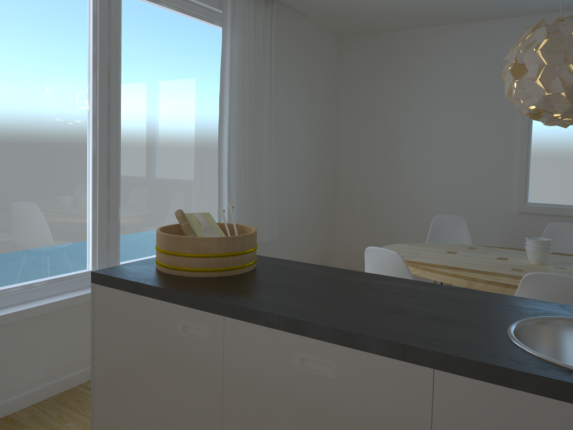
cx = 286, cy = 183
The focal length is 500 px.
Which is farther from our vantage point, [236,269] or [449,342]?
[236,269]

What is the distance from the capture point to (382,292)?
1562mm

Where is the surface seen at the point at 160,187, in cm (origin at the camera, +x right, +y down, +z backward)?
(-89, 3, -349)

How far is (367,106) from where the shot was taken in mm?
5413

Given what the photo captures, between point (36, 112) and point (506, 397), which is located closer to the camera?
point (506, 397)

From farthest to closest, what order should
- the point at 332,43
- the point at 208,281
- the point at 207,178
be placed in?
the point at 332,43 > the point at 207,178 > the point at 208,281

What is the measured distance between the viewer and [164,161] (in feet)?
11.5

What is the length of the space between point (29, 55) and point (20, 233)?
3.13 feet

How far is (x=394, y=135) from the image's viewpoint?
5.27 meters

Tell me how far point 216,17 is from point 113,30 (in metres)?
1.02

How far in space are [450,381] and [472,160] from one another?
4.10 meters

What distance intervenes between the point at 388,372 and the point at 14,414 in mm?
2290

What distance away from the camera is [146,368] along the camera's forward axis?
160cm

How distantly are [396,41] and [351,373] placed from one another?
4569 millimetres

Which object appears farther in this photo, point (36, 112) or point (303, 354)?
point (36, 112)

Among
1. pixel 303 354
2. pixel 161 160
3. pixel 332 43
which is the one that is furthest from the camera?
pixel 332 43

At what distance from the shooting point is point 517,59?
112 inches

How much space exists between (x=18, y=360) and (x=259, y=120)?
246cm

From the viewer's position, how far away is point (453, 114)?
4932 millimetres

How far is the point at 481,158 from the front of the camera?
4807 mm

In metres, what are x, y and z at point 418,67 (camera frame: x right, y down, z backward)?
(1.36, -1.20, -5.10)

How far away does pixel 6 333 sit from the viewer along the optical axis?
8.31 ft

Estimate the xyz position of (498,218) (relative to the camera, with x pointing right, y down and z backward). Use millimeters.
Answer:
(2032, 334, -4740)
